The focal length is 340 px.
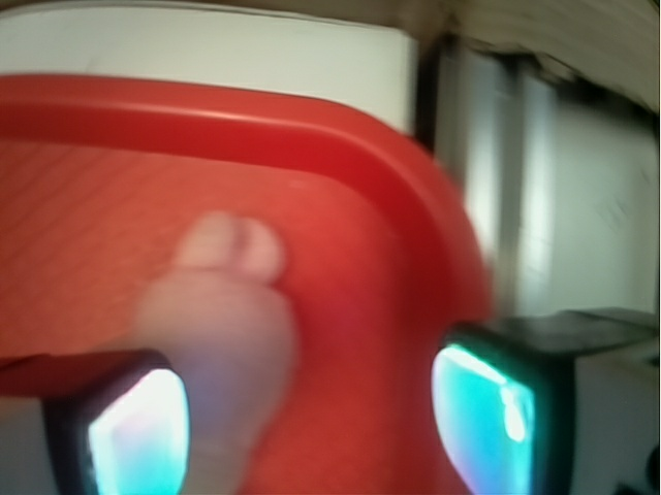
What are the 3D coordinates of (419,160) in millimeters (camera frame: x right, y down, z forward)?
(30, -26, 97)

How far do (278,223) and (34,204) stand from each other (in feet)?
0.272

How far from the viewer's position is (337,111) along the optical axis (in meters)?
0.097

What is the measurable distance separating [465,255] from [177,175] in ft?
0.306

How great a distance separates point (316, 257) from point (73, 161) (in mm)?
88

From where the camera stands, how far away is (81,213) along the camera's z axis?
0.109m

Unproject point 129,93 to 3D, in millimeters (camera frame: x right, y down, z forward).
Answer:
(-53, -46, 94)

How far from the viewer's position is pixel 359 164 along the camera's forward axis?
10.2 centimetres

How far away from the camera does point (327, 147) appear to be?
3.98 inches

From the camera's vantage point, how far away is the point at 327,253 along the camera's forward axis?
11.2 centimetres

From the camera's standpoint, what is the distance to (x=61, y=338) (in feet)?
0.347

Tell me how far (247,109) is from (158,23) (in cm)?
6.1

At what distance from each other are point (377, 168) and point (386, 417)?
7.9 centimetres

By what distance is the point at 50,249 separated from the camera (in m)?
0.108

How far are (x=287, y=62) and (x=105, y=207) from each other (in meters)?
0.080

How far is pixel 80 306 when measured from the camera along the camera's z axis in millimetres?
107

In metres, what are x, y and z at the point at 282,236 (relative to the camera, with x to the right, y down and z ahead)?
(-0.010, -0.005, 0.112)

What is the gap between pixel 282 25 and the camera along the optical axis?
4.73 inches
